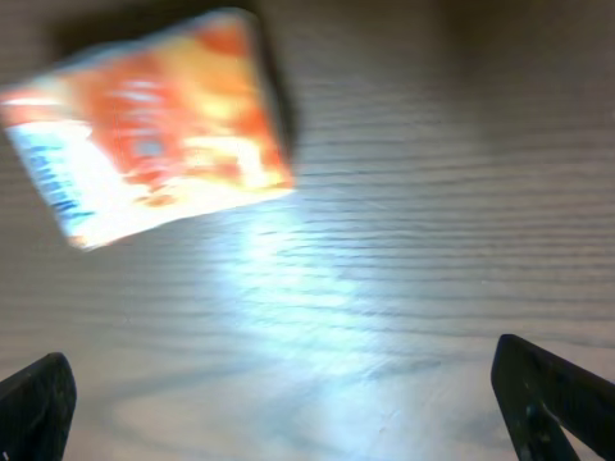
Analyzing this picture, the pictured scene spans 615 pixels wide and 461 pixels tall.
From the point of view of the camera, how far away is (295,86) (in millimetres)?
137

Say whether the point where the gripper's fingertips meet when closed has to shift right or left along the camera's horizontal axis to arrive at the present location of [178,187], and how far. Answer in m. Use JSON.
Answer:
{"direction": "left", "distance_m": 0.031}

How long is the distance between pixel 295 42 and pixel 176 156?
53 mm

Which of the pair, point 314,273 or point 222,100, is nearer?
point 222,100

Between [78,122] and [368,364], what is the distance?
0.490 feet

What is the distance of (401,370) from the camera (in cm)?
18.9

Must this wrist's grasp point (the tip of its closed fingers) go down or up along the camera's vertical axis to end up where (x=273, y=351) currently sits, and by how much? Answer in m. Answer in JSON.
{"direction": "down", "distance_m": 0.020}

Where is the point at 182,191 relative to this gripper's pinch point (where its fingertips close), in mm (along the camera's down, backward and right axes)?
(-46, -29, -30)

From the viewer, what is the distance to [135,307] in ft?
0.585

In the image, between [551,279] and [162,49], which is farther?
[551,279]

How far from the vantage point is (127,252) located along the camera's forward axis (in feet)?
0.545

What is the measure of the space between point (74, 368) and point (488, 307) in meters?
0.192

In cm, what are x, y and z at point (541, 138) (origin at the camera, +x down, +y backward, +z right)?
(-3.0, -14.3, 7.7)

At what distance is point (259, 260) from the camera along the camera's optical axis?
0.545 feet

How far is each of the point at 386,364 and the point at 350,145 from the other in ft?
0.330

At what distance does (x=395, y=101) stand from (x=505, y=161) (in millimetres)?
44

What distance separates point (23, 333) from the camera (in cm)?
18.7

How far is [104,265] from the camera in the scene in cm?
16.9

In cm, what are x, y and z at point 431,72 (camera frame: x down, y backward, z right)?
(-5.0, -13.4, 3.9)

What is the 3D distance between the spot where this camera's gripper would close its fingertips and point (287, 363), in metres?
0.098

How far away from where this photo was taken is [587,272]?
16.5 centimetres

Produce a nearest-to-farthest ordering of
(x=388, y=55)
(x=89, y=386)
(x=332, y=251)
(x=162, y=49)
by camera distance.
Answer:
(x=162, y=49), (x=388, y=55), (x=332, y=251), (x=89, y=386)

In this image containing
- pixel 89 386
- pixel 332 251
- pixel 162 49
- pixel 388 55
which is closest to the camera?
pixel 162 49

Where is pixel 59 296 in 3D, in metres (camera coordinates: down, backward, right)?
(0.030, -0.177, -0.111)

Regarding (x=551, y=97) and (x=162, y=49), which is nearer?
(x=162, y=49)

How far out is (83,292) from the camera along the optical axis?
0.576 ft

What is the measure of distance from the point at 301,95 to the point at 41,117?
7.9 cm
